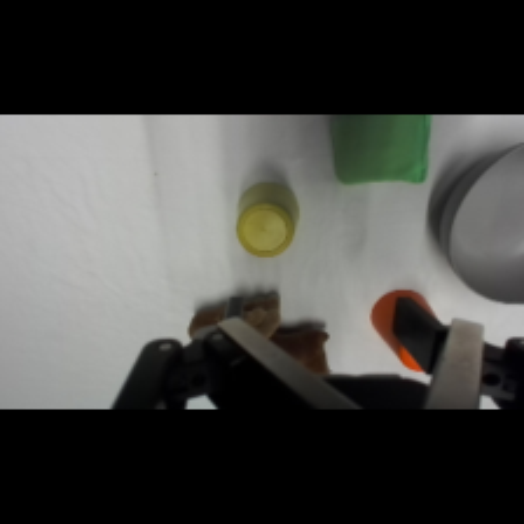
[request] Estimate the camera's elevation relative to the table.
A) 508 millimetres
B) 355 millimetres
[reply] B) 355 millimetres
